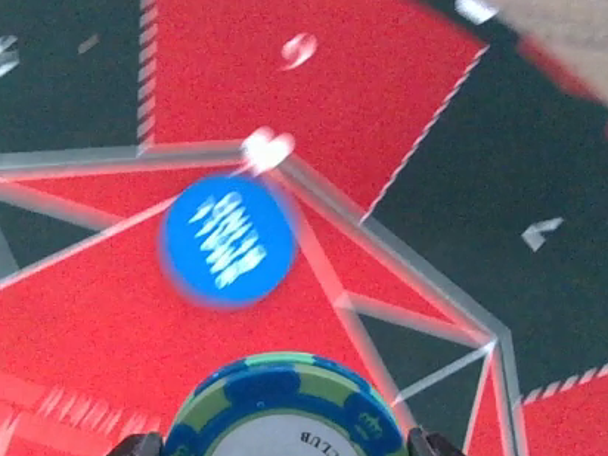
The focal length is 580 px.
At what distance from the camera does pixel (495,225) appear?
Looking through the camera, pixel (495,225) is about 22.5 cm away.

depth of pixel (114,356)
Pixel (114,356) sits 20.0 cm from the camera.

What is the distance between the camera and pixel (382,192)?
From the viewpoint of this photo, pixel (382,192) is 22.3 cm away.

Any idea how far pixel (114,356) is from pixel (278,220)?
The 3D distance between pixel (114,356) and pixel (278,220) comes to 7.7 cm.

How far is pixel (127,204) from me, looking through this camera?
Pixel (127,204) appears at a camera distance of 21.2 cm.

